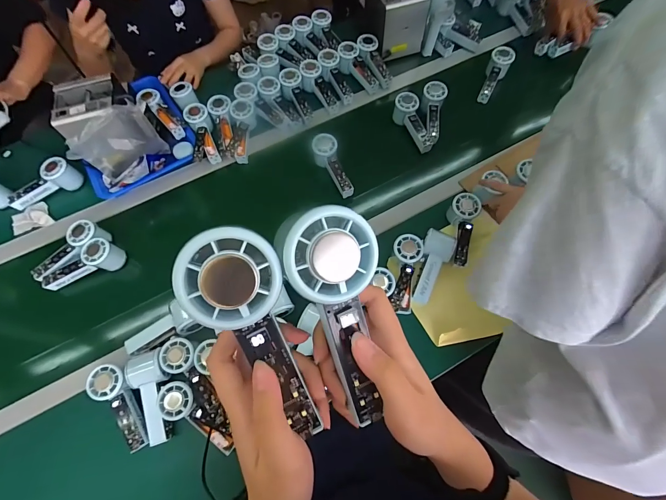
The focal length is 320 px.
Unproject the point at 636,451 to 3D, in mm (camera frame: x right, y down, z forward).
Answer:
(342, 227, 360)

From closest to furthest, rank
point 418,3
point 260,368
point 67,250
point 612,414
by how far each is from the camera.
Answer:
point 260,368, point 612,414, point 67,250, point 418,3

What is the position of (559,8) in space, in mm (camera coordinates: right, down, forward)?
(572, -609, 806)

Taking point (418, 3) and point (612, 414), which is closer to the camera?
point (612, 414)

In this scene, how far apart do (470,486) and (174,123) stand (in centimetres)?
86.8

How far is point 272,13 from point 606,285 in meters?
1.977

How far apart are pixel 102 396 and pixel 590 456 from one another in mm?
727

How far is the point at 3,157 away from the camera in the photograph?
2.580ft

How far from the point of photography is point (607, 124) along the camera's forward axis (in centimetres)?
23.0

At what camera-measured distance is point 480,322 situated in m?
0.591

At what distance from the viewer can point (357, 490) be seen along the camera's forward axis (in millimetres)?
317

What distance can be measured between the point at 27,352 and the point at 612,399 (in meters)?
1.409

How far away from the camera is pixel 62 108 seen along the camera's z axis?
2.143 feet

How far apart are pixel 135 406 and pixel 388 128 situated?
79.1 cm

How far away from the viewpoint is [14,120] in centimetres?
82.2

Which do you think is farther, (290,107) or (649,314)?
(290,107)

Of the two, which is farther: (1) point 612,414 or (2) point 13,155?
(2) point 13,155

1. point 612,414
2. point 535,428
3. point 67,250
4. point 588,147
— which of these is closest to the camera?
point 588,147

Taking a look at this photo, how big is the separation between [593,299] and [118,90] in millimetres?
926

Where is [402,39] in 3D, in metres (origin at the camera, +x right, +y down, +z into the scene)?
(0.184, -0.555, 0.843)

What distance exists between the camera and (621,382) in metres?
0.354

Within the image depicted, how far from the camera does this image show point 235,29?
0.994 metres

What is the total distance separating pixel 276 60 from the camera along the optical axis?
0.835 m
